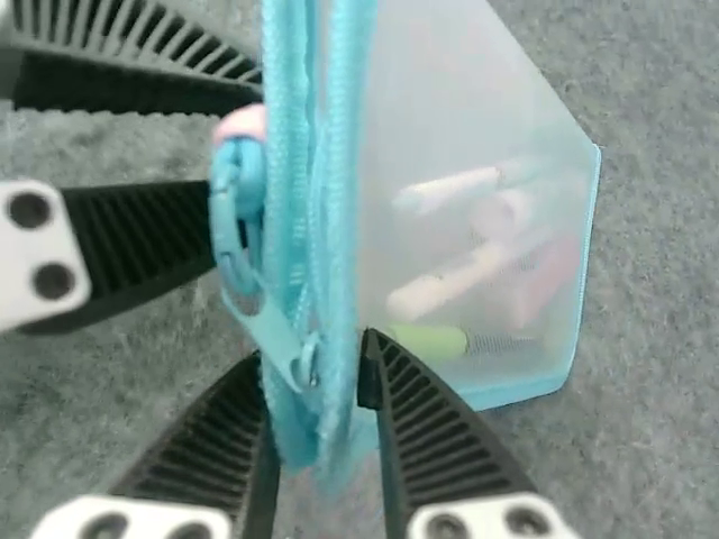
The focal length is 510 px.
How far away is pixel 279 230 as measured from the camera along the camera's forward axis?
11.0 centimetres

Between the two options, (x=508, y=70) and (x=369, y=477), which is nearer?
(x=369, y=477)

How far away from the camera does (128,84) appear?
0.391ft

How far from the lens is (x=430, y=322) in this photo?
213 mm

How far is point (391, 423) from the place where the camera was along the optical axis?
100 millimetres

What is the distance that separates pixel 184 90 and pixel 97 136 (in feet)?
0.384

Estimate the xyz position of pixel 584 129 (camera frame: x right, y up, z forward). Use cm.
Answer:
(11.4, 7.5, 27.1)

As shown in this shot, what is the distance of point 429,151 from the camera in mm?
230

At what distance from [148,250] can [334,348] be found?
4.5 cm

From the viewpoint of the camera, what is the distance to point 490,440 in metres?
0.092

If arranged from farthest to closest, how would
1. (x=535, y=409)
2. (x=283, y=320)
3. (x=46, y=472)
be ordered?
(x=535, y=409) → (x=46, y=472) → (x=283, y=320)

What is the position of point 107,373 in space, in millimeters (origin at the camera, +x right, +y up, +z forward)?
(-107, -42, 207)

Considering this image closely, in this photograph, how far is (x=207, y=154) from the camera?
228 mm

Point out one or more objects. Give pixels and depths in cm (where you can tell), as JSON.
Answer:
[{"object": "pouch", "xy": [461, 136], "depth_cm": 23.8}, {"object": "slider", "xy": [294, 362], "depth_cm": 11.1}, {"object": "stationery", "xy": [449, 282], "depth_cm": 22.2}, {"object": "pink bead", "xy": [239, 121]}]

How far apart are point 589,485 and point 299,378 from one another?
7.65 inches

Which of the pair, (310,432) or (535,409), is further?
(535,409)

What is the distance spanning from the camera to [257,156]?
0.358ft

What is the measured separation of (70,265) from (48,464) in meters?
0.152
